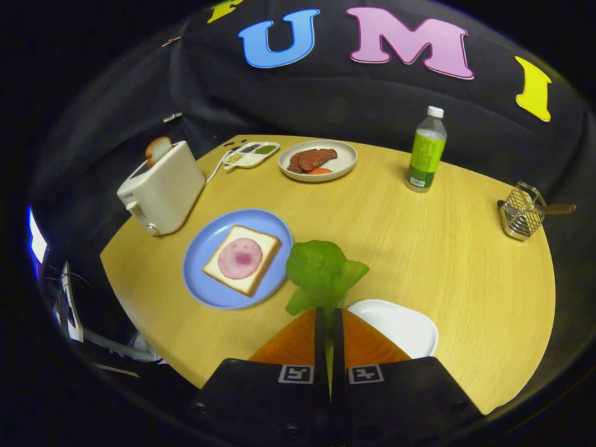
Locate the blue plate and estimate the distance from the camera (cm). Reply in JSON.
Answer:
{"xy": [205, 289], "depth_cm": 29.6}

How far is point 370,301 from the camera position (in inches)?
9.57

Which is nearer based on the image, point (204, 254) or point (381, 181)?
point (204, 254)

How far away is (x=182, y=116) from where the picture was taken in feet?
2.695

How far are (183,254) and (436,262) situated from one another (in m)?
0.474

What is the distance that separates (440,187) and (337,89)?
0.460 m

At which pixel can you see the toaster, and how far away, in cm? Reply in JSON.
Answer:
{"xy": [162, 187], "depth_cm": 36.1}

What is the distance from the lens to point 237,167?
1.959 feet

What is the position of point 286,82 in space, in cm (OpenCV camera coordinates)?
(-7.0, -56.3, 55.4)

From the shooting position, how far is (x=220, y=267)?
295mm

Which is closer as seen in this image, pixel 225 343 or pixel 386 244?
pixel 225 343

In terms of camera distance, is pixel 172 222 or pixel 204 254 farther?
pixel 172 222

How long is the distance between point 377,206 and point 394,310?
23.5 cm

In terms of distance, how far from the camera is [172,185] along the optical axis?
1.290 feet

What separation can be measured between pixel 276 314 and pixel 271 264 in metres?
0.086

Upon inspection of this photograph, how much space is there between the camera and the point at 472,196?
0.345m

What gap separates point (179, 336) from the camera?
257 mm

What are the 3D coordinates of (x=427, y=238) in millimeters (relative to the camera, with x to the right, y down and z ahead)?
(220, 28, 302)

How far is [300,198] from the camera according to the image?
442mm
